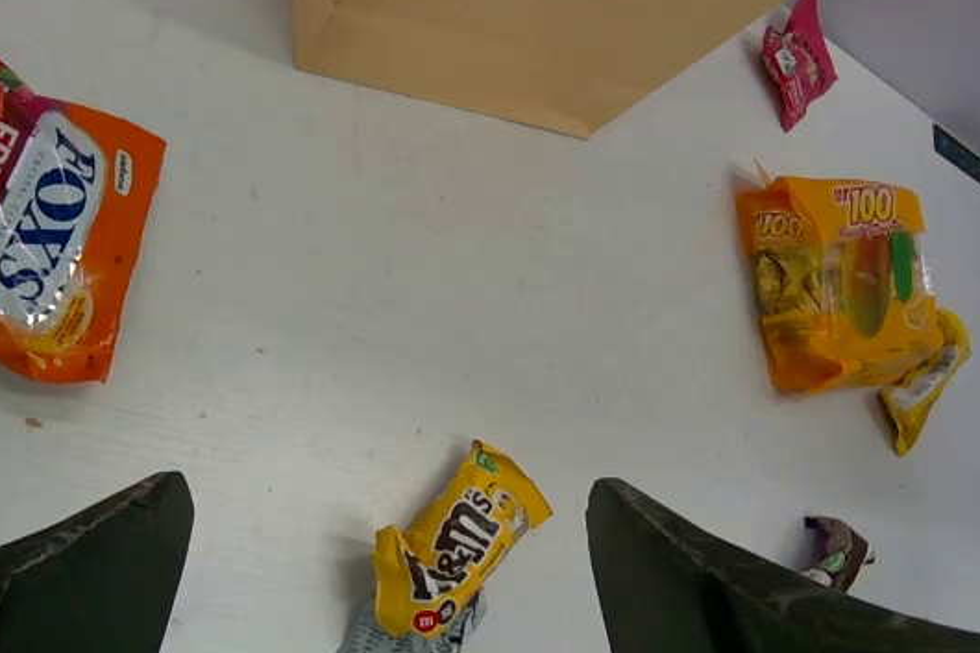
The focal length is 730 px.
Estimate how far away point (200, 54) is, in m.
0.36
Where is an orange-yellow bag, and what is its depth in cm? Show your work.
Location: (845, 300)
Opposite edges: (757, 293), (923, 266)
Size in pixels = sqrt((923 - 757)**2 + (293 - 266)**2) = 168 px
True size ~ 13.0 cm
Depth = focal length * true size / size in pixels = 730 * 13.0 / 168 = 56.5 cm
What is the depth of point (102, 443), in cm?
31.6
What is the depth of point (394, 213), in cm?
40.6
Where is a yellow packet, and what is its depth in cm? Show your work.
Location: (435, 565)
Opposite edges: (417, 515), (484, 579)
Size in pixels = sqrt((484 - 417)**2 + (579 - 515)**2) = 93 px
True size ~ 4.8 cm
Depth = focal length * true size / size in pixels = 730 * 4.8 / 93 = 37.7 cm
